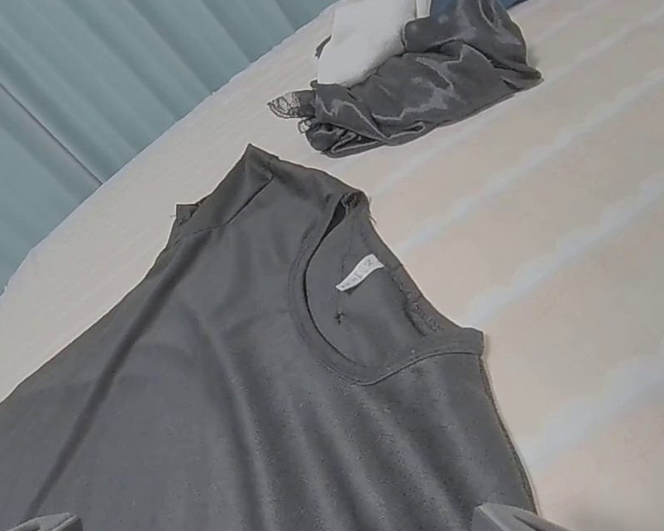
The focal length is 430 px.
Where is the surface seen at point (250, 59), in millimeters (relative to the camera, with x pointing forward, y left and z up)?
(1529, 291, 784)

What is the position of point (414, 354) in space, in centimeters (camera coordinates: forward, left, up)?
(20.1, -4.0, -4.2)

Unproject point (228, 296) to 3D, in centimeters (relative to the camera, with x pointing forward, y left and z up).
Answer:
(32.9, 8.1, -2.4)

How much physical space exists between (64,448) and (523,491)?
0.354m

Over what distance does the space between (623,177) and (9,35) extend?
187.6 centimetres

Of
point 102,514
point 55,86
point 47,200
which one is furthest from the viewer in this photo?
point 47,200

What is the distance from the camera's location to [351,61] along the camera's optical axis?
41.6 centimetres

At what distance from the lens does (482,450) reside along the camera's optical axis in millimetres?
153

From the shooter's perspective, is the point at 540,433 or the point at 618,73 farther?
the point at 618,73

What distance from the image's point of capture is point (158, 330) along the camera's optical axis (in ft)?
1.174

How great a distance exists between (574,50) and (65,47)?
167.0 centimetres

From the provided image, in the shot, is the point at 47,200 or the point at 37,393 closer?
the point at 37,393

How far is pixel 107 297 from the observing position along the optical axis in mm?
511

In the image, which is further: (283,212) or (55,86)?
(55,86)

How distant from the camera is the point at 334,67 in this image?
1.399 ft

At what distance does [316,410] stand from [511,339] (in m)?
0.102

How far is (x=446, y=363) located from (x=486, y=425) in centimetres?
3.7

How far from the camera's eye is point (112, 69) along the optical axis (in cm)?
141.6

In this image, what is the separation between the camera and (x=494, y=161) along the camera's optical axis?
0.287 m

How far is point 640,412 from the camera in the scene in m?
0.138

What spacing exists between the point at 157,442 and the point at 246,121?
0.591 metres

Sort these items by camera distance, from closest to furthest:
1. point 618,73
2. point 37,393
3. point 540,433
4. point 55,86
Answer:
point 540,433 → point 618,73 → point 37,393 → point 55,86

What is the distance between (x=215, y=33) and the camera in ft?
4.750
